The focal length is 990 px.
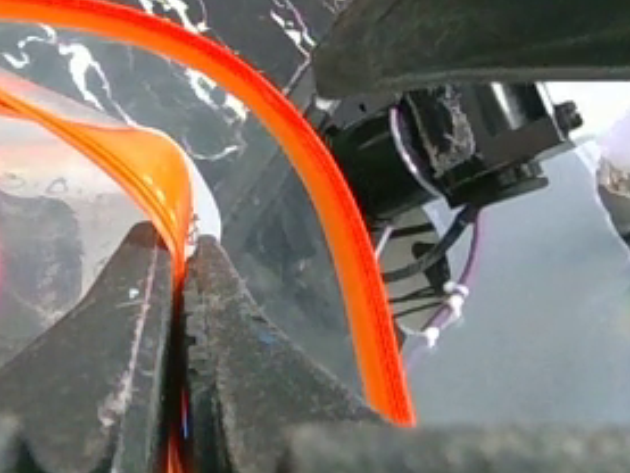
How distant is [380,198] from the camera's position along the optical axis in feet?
1.824

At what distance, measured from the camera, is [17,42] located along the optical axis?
1.500 ft

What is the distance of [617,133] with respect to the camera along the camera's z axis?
854mm

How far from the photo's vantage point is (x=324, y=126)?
593 millimetres

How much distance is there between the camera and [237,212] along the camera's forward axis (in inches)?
20.92

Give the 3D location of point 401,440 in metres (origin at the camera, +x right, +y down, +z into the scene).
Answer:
(0.003, 0.007, 0.036)

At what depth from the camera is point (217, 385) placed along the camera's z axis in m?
0.088

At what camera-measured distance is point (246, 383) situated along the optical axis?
89mm

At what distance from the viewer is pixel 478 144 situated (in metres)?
0.501

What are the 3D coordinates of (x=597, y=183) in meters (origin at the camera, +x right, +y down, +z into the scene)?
(0.231, -0.047, 0.853)

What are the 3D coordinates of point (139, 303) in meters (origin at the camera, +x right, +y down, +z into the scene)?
(-0.020, 0.007, 0.110)

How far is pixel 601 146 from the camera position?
2.850ft
